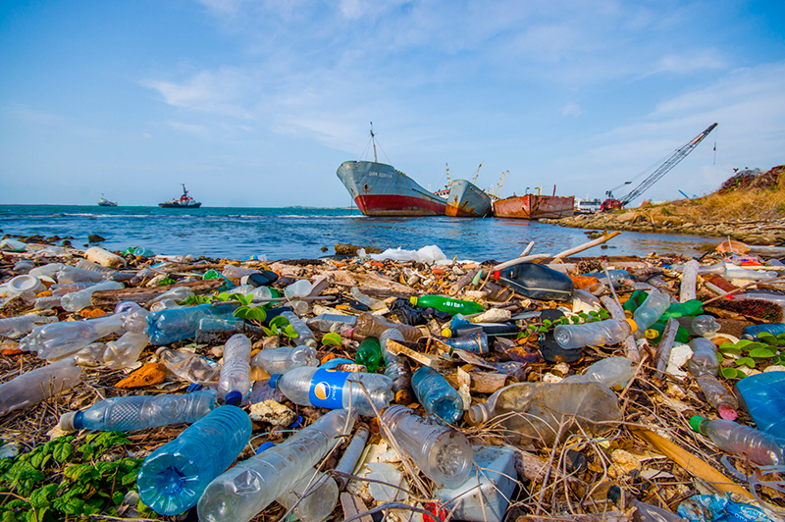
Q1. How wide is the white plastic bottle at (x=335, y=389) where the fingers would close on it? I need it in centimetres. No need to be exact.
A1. 6 cm

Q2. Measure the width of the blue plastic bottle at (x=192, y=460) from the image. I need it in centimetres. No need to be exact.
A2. 7 cm

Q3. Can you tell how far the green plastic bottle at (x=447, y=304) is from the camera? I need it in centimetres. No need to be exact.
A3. 95 cm

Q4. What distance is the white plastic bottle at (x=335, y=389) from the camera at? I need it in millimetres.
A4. 553 mm

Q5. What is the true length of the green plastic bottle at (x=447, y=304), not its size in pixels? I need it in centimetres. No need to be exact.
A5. 20 cm

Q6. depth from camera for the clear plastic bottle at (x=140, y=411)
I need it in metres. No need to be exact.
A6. 0.52 m

